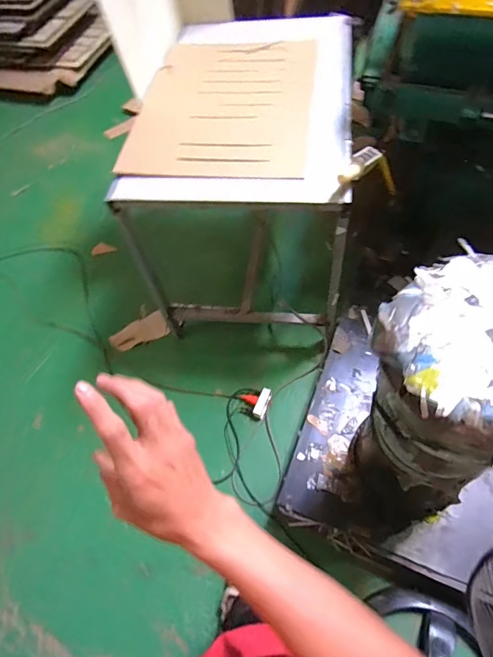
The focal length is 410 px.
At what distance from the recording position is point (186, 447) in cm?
36.7

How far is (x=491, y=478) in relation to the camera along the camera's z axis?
125.1cm

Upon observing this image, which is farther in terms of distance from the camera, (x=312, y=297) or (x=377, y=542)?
(x=312, y=297)

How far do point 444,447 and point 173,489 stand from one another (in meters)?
0.57

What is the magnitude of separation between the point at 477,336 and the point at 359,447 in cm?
72.5

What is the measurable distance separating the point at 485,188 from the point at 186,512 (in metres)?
1.71

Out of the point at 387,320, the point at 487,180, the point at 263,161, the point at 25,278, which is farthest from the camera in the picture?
the point at 25,278

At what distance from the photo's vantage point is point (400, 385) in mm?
639

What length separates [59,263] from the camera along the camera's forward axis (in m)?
2.08

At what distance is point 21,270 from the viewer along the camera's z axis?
2.09 metres

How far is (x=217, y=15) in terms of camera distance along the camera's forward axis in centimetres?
157.7

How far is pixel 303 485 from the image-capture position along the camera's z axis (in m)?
1.28

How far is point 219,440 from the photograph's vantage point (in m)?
1.52

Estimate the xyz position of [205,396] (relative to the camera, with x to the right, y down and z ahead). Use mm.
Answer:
(-161, 266, 1583)

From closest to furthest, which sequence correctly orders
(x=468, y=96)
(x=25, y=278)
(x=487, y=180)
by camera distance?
(x=468, y=96) → (x=487, y=180) → (x=25, y=278)

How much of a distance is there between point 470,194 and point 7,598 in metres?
2.24

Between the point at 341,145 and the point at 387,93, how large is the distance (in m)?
0.41

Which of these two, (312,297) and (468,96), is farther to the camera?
(312,297)

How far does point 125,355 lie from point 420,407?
1458 millimetres

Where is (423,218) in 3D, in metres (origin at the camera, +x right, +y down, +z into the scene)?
(0.723, -0.451, 1.661)

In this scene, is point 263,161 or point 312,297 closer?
point 263,161

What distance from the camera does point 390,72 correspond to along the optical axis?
1.30 metres

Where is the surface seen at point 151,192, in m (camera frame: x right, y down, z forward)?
(-0.258, -0.368, 1.101)
